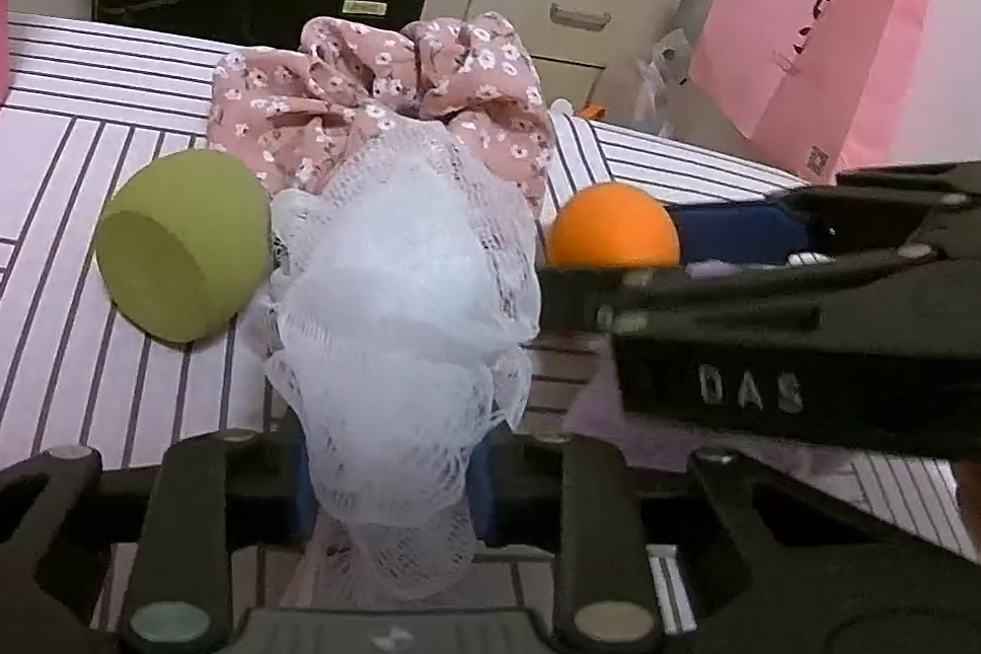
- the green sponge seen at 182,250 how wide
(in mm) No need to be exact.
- Side to side, the width of the green sponge seen at 182,250 is about 39mm.
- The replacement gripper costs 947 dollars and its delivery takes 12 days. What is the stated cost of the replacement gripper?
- The replacement gripper costs 947 dollars.
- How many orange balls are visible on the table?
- One orange ball
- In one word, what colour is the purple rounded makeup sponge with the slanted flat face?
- Green
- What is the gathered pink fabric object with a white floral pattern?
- It is a hair scrunchie.
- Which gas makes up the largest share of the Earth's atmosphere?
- Nitrogen makes up the largest share of the Earth's atmosphere.
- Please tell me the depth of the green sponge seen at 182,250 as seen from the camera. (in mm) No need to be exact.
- From the viewpoint of this photo, the green sponge seen at 182,250 is 161mm away.
